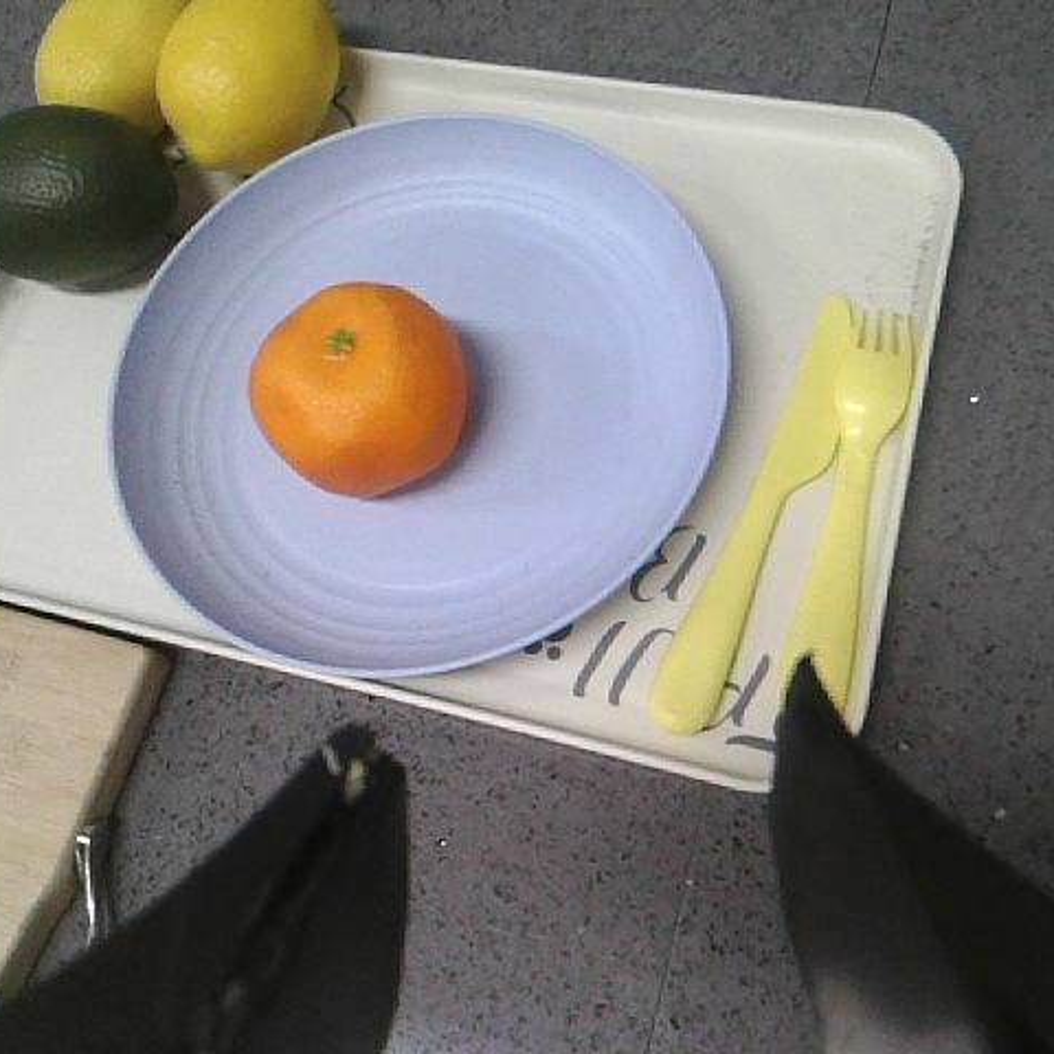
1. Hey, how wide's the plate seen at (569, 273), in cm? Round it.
22 centimeters
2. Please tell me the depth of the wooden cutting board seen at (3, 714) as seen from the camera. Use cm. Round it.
37 centimeters
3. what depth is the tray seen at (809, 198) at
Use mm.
420 millimeters
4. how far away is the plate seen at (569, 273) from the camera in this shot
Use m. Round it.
0.42 meters
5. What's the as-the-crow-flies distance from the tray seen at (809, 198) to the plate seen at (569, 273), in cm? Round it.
10 centimeters
